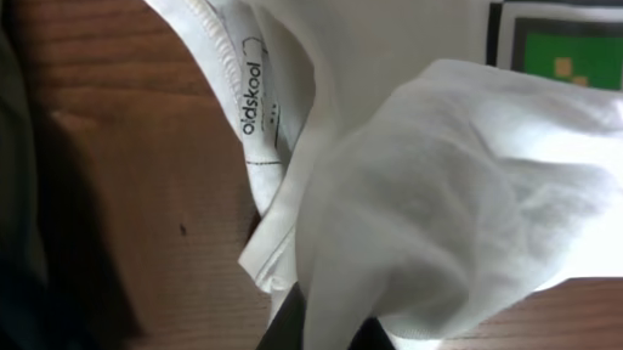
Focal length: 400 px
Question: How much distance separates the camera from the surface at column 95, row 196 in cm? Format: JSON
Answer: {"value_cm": 22.2}

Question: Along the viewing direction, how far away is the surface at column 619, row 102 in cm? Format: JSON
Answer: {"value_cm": 17.9}

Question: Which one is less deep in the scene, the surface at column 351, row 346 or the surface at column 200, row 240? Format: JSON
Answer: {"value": "surface at column 351, row 346"}

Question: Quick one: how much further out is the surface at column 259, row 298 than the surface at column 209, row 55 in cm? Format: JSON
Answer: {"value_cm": 3.2}

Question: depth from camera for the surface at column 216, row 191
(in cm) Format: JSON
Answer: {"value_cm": 21.6}

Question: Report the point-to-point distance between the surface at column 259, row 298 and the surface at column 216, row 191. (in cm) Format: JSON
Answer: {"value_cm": 6.6}

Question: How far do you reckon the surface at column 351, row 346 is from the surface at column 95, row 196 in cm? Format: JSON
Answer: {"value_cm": 20.3}

